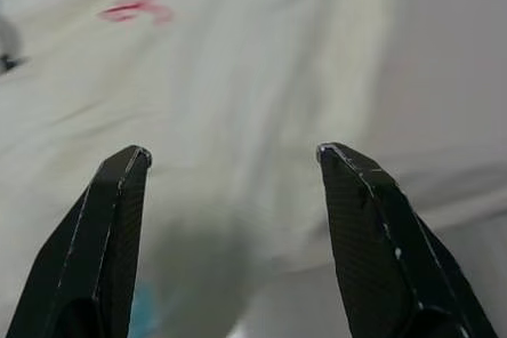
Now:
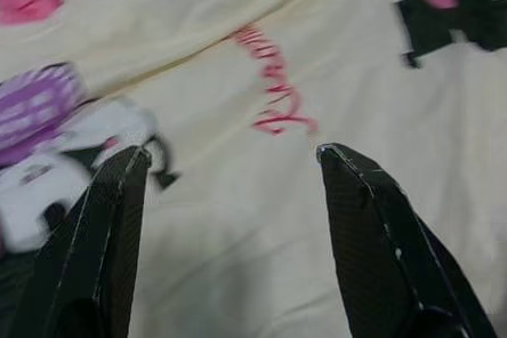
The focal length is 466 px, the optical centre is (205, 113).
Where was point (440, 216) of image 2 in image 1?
[281, 102]
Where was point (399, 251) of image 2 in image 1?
on the gripper
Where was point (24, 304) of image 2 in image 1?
on the gripper
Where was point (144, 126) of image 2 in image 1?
out of view
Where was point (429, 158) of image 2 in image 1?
[280, 47]
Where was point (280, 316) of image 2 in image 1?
hidden
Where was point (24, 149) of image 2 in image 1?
out of view
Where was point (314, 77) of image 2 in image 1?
out of view
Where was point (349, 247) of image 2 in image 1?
on the gripper
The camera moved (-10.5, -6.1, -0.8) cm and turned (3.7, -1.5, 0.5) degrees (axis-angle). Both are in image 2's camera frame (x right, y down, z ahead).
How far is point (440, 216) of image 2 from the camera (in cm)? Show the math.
In image 1: (281, 102)
Lens distortion: small
Without the rotation = (281, 102) rotated by (-3.7, 1.5, -0.5) degrees = (294, 131)
Shift in x = 294 - 440 = -146 px
Pixels from centre = 294 - 205 = 89 px
Depth = (focal length · move right - pixels from centre · move ahead) / shift = (466 · (-10.5) - 89 · (-0.8)) / (-146) = (-4893 - (-71.2)) / (-146) = -4821.8 / (-146) = 33.0 cm
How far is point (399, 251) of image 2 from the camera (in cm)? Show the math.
In image 1: it moves with the camera, so can't triangulate
Estimated depth ≈ 7.4 cm
